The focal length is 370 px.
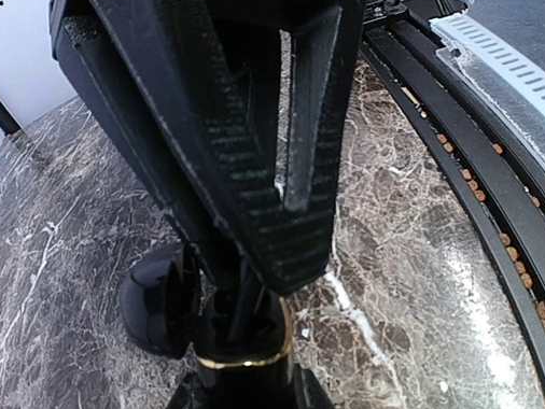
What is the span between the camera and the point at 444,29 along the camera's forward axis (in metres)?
0.308

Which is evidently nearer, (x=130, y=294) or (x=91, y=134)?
(x=130, y=294)

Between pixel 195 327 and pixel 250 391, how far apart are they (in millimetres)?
20

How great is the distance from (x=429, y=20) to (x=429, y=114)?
6.30 inches

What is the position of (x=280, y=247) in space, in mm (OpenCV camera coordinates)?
(2, 8, 69)

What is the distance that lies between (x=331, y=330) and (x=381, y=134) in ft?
0.470

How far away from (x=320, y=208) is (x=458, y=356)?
116 millimetres

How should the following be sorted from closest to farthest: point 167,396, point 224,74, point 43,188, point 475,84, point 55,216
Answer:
point 224,74
point 167,396
point 475,84
point 55,216
point 43,188

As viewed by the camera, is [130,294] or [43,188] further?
[43,188]

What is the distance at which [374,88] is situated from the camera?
28.7 centimetres

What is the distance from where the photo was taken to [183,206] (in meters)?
0.078

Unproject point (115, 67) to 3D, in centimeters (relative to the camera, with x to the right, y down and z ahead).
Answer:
(-3.4, -3.0, 7.2)

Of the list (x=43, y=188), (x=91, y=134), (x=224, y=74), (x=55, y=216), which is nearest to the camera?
(x=224, y=74)

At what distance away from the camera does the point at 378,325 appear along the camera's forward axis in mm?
163

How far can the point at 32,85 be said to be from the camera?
2.183ft

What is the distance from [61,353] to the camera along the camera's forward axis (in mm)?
212

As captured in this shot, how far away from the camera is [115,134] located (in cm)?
8.0

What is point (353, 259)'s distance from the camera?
0.192 meters

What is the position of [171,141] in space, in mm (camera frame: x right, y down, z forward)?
(-18, -11, 64)

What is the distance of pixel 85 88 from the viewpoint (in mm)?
78

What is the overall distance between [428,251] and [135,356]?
0.173m

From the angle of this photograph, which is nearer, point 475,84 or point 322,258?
point 322,258

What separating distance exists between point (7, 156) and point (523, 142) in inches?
29.67
